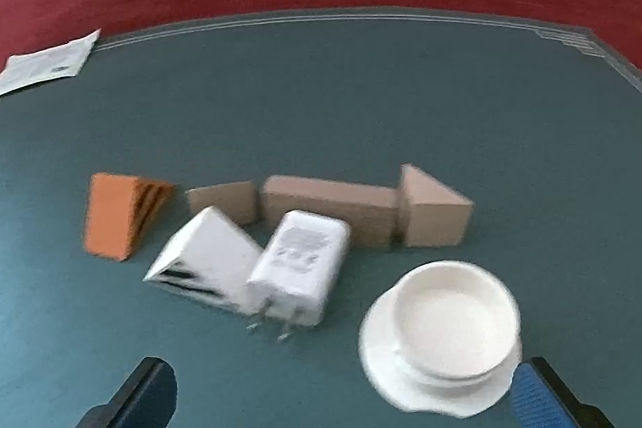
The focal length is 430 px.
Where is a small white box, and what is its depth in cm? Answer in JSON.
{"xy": [208, 260], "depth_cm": 17.5}
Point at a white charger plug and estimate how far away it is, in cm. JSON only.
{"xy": [288, 284], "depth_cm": 16.6}
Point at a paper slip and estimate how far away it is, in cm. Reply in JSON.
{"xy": [63, 60], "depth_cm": 37.0}
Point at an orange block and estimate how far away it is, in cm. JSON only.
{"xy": [124, 204], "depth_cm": 19.5}
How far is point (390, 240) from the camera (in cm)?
20.3
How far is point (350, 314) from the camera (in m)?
0.18
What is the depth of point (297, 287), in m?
0.17
